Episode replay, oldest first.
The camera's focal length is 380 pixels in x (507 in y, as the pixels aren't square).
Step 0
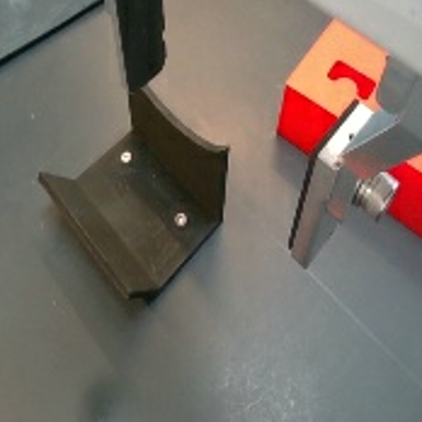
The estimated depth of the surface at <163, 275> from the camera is 31.1 cm.
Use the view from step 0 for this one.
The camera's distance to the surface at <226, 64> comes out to 44.3 cm.
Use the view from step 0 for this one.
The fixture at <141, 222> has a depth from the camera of 33.3 cm.
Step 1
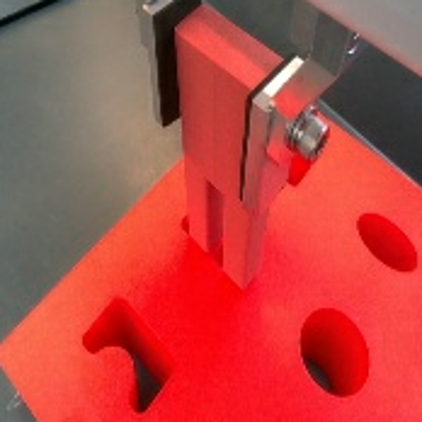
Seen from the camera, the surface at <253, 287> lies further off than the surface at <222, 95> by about 7.5 cm.
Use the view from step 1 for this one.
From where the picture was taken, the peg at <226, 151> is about 14.2 cm away.
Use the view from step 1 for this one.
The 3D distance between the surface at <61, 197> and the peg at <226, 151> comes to 18.2 cm.
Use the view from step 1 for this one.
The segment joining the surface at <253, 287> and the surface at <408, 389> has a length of 8.4 cm.
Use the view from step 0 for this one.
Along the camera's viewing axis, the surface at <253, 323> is 30.2 cm out.
